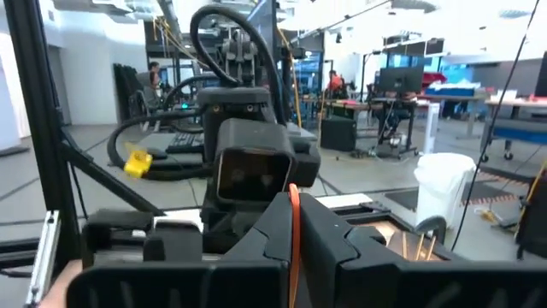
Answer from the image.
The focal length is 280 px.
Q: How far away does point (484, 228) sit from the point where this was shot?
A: 231.4 cm or so.
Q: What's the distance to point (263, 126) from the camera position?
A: Maybe 18.9 cm.
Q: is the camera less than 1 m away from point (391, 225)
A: yes
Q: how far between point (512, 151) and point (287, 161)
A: Looks like 556.3 cm.
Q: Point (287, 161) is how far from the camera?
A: It's about 17.8 cm away.
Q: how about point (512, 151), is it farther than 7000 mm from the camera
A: no
